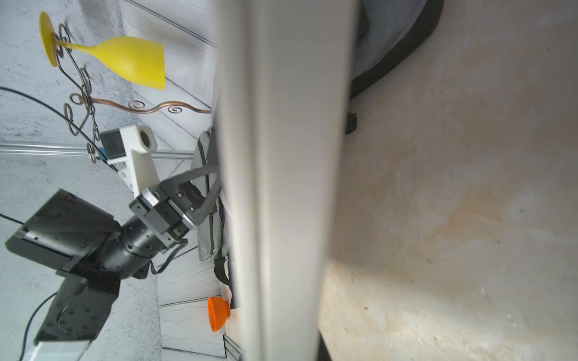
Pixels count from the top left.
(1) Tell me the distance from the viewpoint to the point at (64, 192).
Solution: 22.2 centimetres
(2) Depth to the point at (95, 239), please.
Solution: 23.5 centimetres
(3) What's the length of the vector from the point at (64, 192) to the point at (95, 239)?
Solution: 5.8 centimetres
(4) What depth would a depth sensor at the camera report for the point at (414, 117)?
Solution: 18.3 centimetres
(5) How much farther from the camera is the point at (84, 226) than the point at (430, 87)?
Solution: 5.2 centimetres
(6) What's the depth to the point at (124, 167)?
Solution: 23.5 centimetres
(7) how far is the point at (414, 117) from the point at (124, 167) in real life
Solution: 31.1 centimetres
